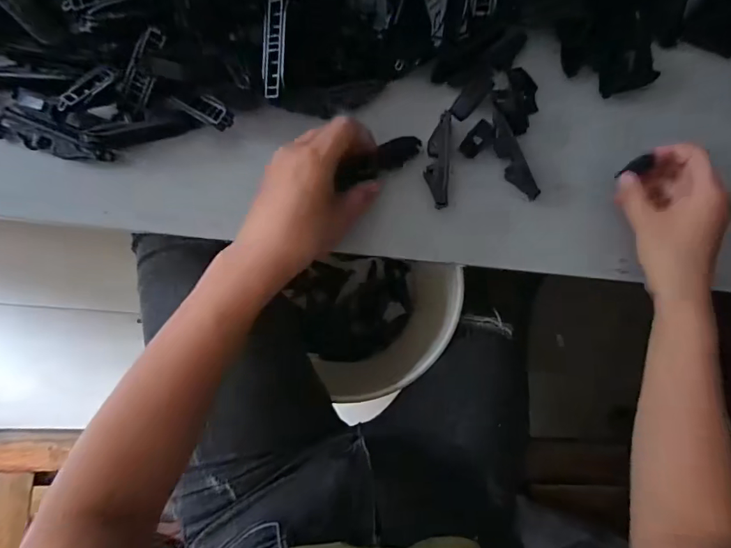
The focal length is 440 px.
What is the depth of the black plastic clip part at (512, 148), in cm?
37.9
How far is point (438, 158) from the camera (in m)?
0.365
